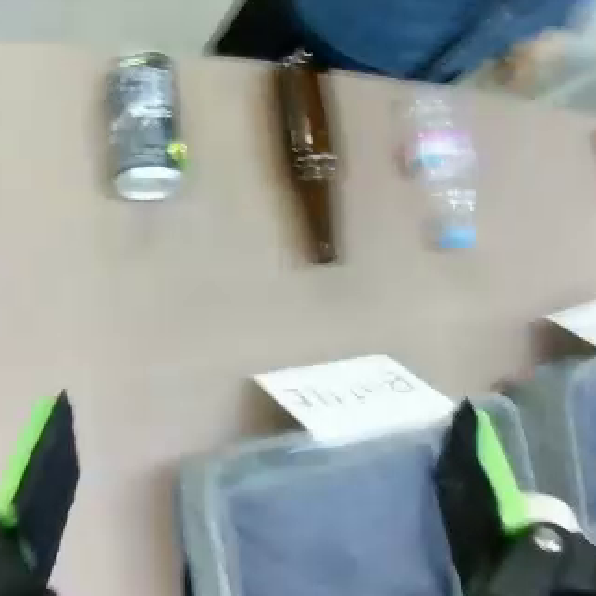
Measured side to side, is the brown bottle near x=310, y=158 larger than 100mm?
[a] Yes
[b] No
[b]
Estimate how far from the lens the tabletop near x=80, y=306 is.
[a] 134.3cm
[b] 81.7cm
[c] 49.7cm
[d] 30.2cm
[c]
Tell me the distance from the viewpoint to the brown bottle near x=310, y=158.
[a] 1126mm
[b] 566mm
[b]
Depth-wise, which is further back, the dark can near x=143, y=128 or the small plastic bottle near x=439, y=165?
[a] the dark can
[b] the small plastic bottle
[b]
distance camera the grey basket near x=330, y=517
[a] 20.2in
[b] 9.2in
[a]
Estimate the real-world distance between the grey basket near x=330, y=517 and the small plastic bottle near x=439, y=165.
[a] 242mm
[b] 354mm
[b]
